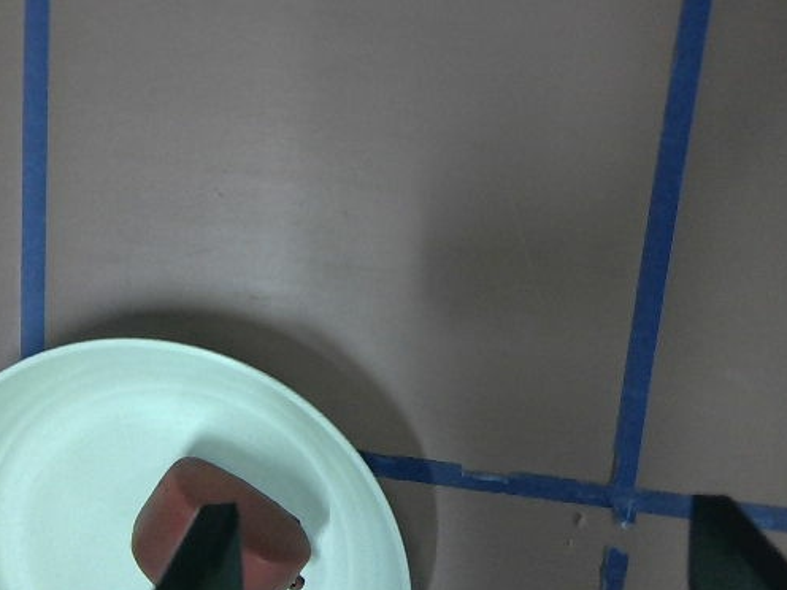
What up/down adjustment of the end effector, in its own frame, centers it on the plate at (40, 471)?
down by 4.6 cm
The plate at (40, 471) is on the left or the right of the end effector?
left
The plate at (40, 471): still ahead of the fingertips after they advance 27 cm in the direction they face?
no
